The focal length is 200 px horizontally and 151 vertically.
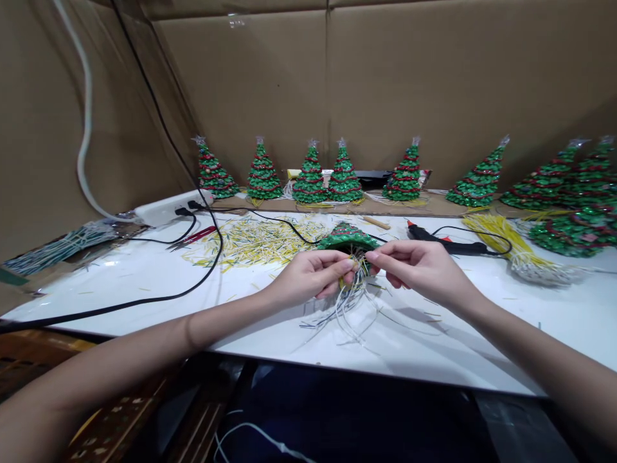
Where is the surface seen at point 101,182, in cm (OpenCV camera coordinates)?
(-37.3, -11.8, 38.4)

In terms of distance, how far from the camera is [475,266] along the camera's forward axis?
0.328 meters

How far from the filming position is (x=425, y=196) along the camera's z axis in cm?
54.8

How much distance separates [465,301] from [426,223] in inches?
12.86

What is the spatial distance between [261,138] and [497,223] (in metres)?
0.583

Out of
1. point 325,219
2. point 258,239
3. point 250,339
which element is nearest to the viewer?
point 250,339

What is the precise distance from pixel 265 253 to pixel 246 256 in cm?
3.3

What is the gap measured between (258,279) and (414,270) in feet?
0.767

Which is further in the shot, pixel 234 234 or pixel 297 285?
pixel 234 234

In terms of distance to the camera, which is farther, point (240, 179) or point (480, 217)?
point (240, 179)

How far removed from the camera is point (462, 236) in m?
0.397

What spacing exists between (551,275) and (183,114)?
841mm

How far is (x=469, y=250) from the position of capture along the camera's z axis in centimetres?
34.7

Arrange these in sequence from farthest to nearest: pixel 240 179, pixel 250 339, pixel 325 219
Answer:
pixel 240 179 > pixel 325 219 > pixel 250 339

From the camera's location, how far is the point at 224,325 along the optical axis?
0.691ft

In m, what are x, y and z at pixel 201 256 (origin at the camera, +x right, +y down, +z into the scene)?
(-0.198, 0.061, 0.384)

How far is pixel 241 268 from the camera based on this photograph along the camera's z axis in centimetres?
34.8

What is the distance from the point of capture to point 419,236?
1.226ft

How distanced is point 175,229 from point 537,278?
0.669 meters

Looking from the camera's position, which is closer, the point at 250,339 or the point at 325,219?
the point at 250,339

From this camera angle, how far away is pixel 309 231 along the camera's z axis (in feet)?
1.433

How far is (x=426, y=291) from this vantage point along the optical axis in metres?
0.180

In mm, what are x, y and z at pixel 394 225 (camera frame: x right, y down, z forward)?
(196, -18, 450)
